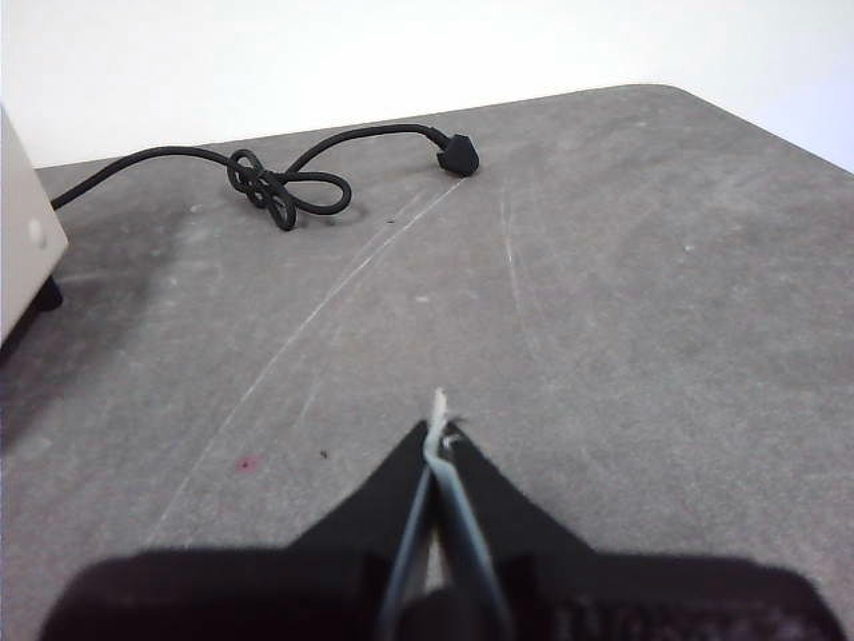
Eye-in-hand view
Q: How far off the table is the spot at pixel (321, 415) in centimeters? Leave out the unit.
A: 0.0
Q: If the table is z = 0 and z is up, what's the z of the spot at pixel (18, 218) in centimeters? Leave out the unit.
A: 7.3
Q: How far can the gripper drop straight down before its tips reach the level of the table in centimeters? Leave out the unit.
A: 11.4
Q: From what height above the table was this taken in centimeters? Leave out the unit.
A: 21.1
